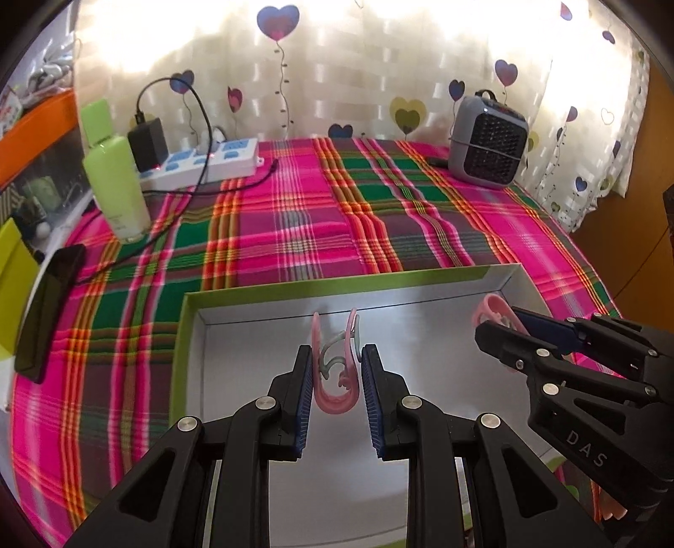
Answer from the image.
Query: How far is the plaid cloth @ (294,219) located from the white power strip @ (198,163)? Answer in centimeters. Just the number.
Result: 16.2
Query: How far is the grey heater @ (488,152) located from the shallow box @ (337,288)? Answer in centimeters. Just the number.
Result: 30.3
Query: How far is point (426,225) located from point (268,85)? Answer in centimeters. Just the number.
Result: 32.9
